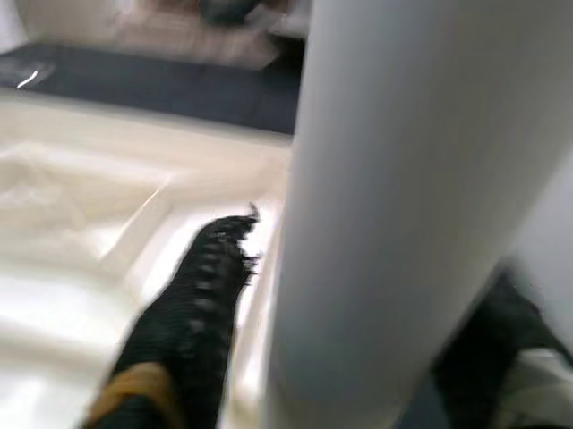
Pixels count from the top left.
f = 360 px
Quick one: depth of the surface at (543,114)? Somewhere near 5 centimeters.
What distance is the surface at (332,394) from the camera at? 7 centimeters or so.
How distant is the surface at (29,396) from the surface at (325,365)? Straight line: 22 centimeters.
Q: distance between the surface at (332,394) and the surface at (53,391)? Somewhere around 21 centimeters.
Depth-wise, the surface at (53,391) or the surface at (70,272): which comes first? The nearer one is the surface at (53,391).
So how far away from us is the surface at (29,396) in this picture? Approximately 20 centimeters.
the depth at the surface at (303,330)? Depth: 6 centimeters.
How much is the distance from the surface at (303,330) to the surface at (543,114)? I get 5 centimeters.
